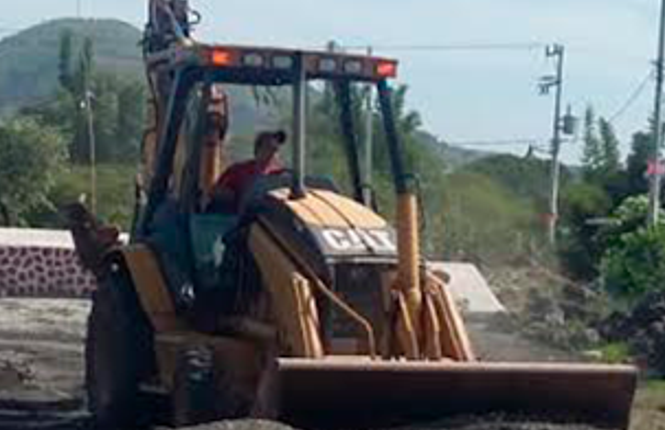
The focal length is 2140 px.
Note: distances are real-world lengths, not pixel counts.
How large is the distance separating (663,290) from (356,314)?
19587 millimetres

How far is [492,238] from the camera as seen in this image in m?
38.7

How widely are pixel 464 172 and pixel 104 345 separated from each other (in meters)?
26.1

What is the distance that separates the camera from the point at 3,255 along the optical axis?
3429 centimetres

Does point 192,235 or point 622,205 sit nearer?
point 192,235

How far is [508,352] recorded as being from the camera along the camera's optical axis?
27.3m

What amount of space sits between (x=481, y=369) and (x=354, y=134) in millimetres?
3280

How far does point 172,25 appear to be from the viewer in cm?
1662

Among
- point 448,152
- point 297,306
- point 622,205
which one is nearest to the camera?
point 297,306

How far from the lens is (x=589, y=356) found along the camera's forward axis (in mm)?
28083

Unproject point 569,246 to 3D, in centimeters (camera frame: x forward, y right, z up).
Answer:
(4656, 516, -69)

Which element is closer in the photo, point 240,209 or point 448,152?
point 240,209

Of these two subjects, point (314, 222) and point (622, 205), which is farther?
point (622, 205)

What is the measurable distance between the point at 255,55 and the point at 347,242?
1529mm

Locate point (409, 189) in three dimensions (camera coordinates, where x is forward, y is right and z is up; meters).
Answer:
(14.50, 0.52, 0.17)

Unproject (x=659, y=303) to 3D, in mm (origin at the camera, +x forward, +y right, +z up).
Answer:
(31177, 4773, -1296)

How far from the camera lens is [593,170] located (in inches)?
2383

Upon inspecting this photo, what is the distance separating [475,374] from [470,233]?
26228 mm

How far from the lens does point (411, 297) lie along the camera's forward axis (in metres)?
14.0

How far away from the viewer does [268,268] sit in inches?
550

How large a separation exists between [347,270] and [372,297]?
275 mm

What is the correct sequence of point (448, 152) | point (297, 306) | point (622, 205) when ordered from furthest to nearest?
point (448, 152) → point (622, 205) → point (297, 306)

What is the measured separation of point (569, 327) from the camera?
31777 mm
